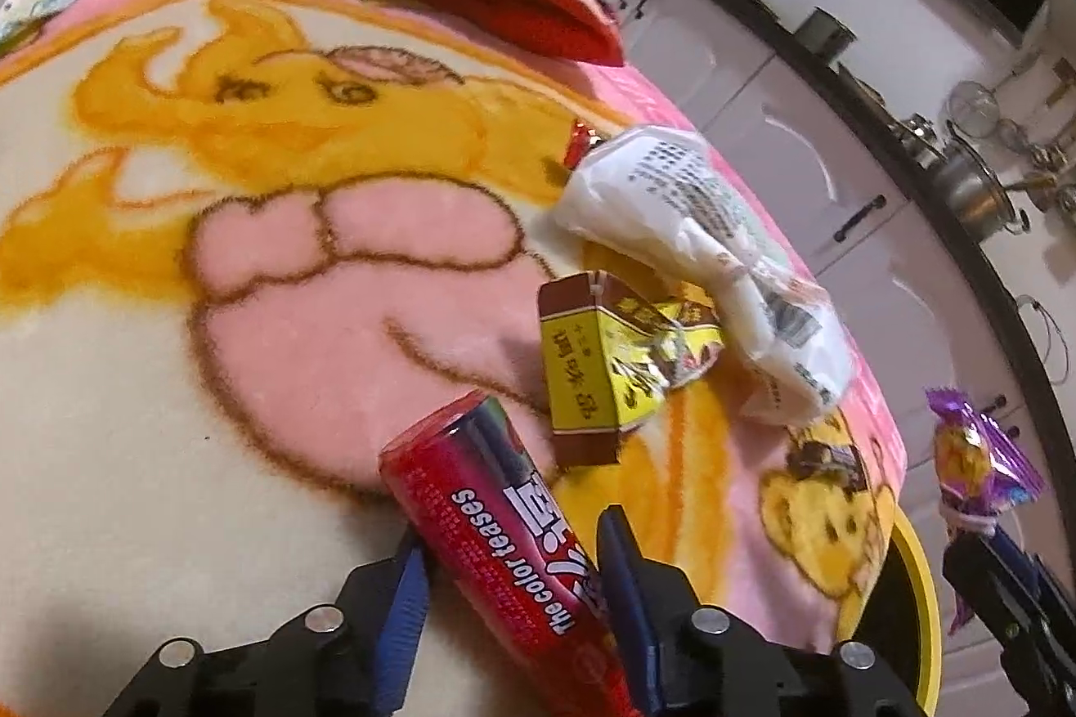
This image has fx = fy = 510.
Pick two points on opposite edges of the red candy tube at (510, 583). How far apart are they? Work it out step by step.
Physical span ≈ 2.6 cm
Opposite edges: (473, 605), (580, 544)
Apparent span = sqrt((580 - 473)^2 + (605 - 544)^2) = 123 px
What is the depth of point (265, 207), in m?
0.149
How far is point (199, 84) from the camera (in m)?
0.159
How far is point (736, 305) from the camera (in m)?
0.203
